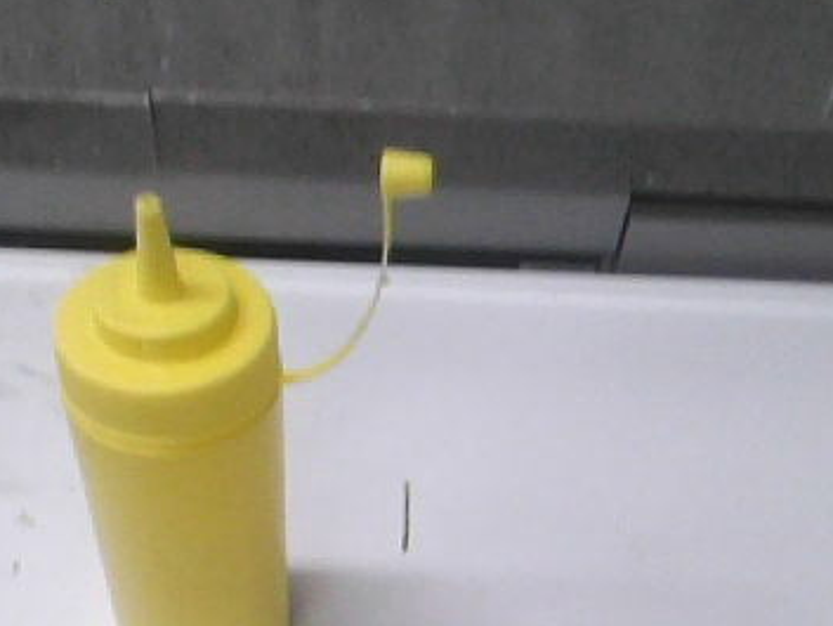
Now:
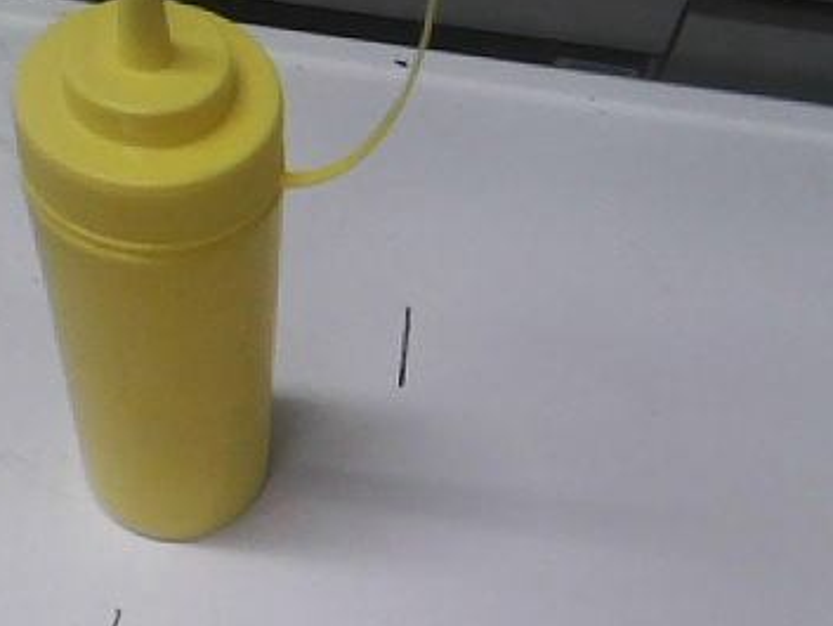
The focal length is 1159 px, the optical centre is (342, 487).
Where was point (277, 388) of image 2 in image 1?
[291, 562]
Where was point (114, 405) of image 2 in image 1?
[146, 582]
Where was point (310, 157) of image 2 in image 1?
[303, 359]
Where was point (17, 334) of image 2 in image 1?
[56, 536]
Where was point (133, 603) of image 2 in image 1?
out of view
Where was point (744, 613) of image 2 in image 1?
out of view
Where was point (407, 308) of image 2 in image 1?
[405, 482]
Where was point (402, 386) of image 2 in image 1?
[406, 550]
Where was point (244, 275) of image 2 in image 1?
[251, 459]
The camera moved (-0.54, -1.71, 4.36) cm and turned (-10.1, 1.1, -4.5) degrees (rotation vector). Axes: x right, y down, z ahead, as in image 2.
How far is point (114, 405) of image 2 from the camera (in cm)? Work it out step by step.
Same point in image 1: (146, 582)
Lens distortion: small
Without the rotation = (146, 582) rotated by (10.1, -1.1, 4.5) degrees = (124, 361)
Disparity in y = 361 − 405 = -44 px
Pixels from centre = 361 − 487 = -126 px
Depth = (focal length × move down − pixels from centre × move ahead) ÷ disparity = (1159 × (-1.71) − (-126) × 4.36) ÷ (-44) = (-1981.89 − (-549.36)) ÷ (-44) = -1432.53 ÷ (-44) = 32.6 cm
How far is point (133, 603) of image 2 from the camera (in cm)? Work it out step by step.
Same point in image 1: out of view, so can't triangulate
Depth by eye ≈ 37.4 cm
